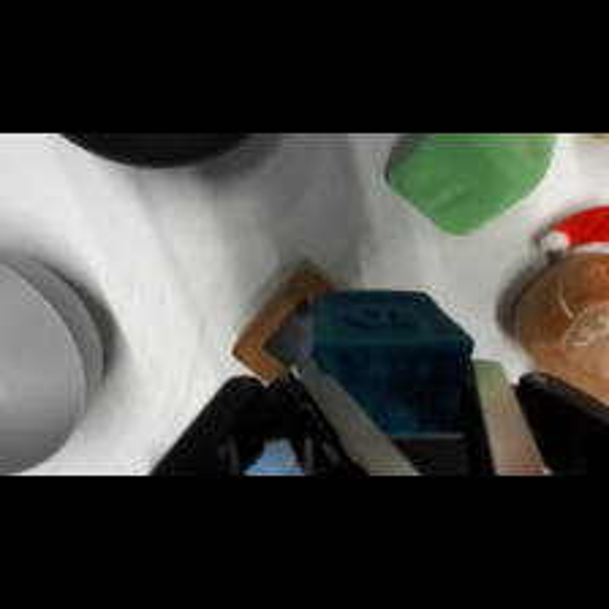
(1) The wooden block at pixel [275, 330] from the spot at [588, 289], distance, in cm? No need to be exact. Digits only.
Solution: 21
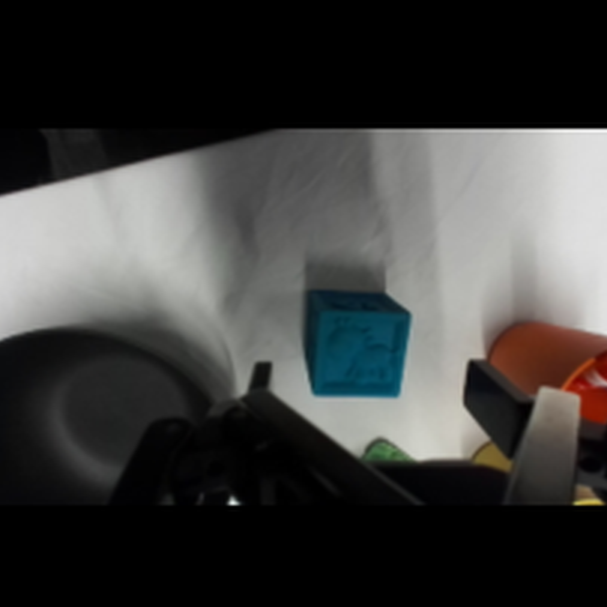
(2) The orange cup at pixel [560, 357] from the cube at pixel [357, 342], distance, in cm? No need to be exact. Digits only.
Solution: 12
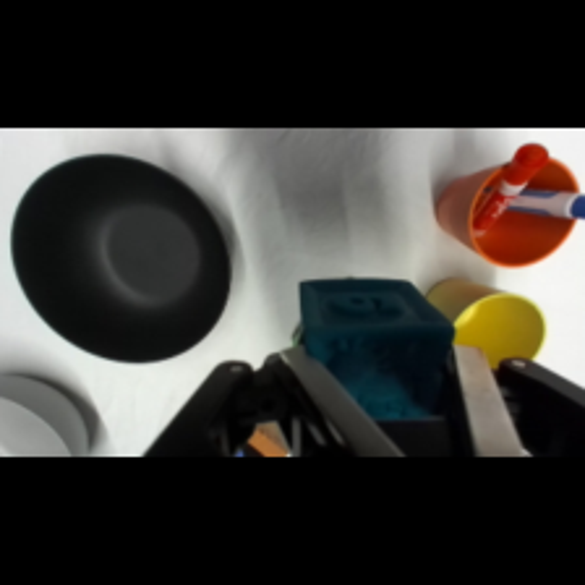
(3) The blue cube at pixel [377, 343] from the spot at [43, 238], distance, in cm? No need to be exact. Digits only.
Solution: 30
